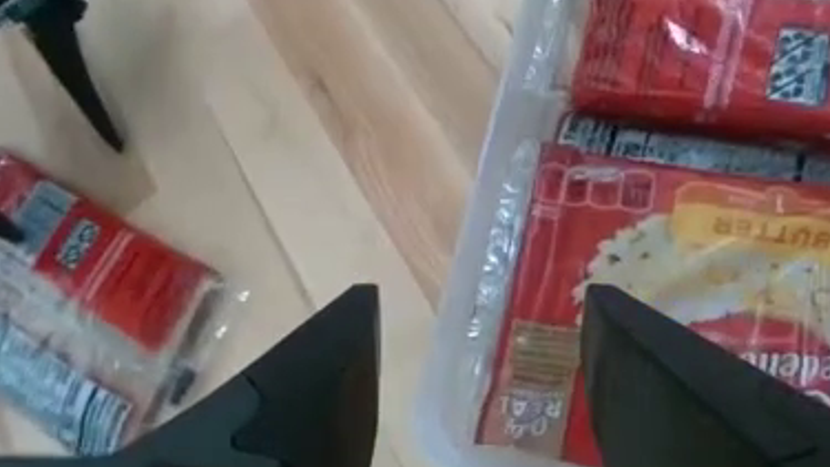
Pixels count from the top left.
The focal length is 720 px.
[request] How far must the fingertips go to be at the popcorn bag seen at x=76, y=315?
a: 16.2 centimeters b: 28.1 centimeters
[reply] b
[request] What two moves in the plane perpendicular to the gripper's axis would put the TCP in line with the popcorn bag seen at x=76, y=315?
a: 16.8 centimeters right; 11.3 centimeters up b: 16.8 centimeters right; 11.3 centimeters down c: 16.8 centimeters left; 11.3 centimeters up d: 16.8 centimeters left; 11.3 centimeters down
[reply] d
